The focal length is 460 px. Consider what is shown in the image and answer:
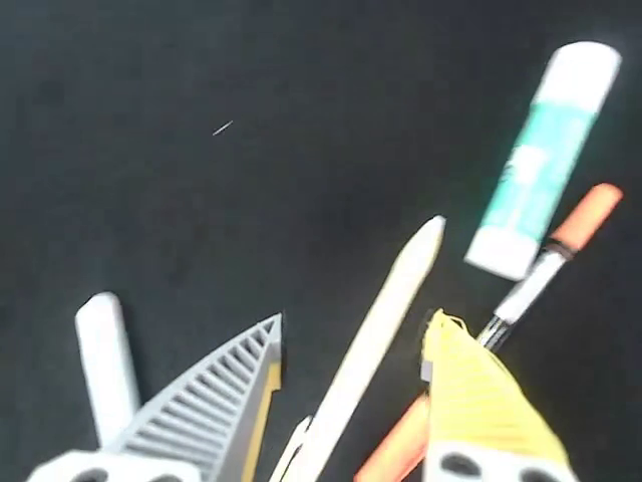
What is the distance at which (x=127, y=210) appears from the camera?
16.7 centimetres

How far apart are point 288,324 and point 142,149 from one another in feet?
0.273

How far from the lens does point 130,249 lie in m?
0.167

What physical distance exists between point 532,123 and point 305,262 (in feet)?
0.318

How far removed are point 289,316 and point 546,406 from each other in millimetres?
104

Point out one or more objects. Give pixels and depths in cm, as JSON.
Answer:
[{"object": "orange-capped marker", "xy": [547, 265], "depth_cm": 17.0}, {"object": "white stick", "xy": [105, 367], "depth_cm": 16.2}, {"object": "glue stick", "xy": [542, 181], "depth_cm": 16.1}, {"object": "cream pen", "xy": [376, 336], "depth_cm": 16.9}]

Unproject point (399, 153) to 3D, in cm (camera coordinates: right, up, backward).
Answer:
(3.3, 3.1, -16.8)

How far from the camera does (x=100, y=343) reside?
16.1 centimetres

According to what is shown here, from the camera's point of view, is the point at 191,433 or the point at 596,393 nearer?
the point at 191,433

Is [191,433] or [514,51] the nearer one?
[191,433]

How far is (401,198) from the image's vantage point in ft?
0.554

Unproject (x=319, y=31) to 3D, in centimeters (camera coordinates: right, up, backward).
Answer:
(0.4, 7.4, -16.6)

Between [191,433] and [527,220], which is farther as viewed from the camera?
[527,220]

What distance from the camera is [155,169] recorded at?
0.166 metres

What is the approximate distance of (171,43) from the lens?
165mm

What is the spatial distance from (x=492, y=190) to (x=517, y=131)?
2.4 centimetres

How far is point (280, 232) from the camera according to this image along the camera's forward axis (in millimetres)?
168

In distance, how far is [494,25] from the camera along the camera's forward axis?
16.8cm
